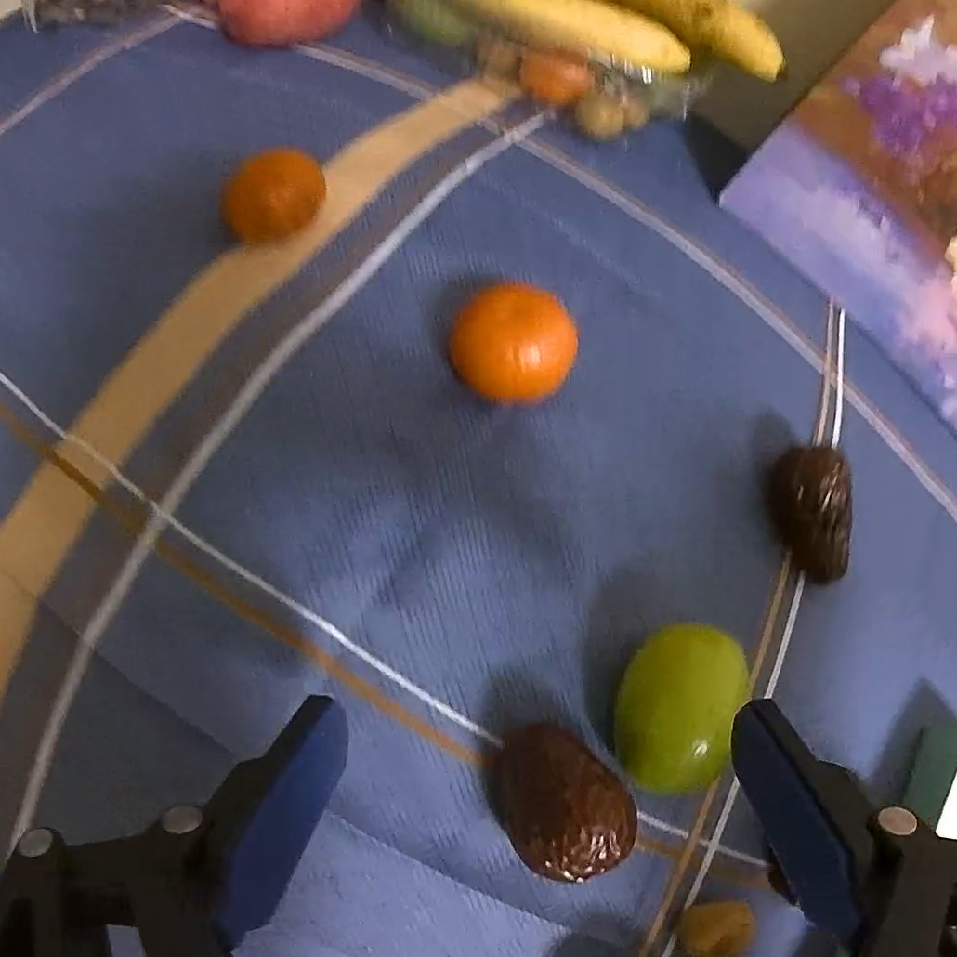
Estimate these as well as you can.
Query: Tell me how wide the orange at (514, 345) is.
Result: 3.8 centimetres
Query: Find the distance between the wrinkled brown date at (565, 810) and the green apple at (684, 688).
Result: 4.4 centimetres
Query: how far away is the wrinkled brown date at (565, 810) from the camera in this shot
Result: 13.0 centimetres
